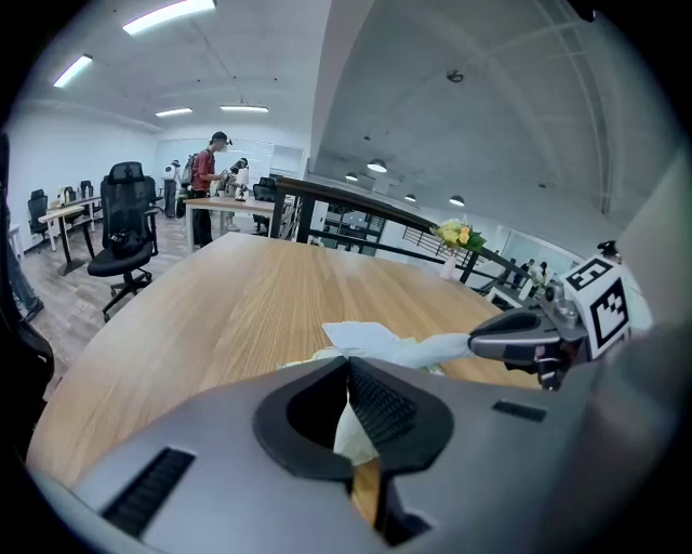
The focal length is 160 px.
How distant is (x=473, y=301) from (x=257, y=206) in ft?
6.600

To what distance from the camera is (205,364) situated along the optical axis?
14.3 centimetres

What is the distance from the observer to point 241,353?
17.6 cm

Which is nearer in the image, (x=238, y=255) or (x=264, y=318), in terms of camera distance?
(x=264, y=318)

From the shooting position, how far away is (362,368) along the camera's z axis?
8.5 cm

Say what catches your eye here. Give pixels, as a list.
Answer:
- wipe [433, 347]

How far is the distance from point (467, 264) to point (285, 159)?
512.1cm

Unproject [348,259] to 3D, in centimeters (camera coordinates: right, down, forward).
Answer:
(1.3, -7.1, 63.0)

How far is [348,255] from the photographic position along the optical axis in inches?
26.43

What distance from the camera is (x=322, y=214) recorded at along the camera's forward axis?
6.414 metres

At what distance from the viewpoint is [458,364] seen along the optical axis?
0.246 metres

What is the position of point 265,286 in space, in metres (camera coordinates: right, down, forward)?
(-0.167, 0.018, 0.323)

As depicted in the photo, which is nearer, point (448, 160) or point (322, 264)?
point (322, 264)

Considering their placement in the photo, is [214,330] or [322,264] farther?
[322,264]

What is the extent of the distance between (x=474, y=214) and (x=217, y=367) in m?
6.701

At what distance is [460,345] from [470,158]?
199.59 inches

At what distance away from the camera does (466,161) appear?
3154 mm

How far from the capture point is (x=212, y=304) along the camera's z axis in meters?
0.230
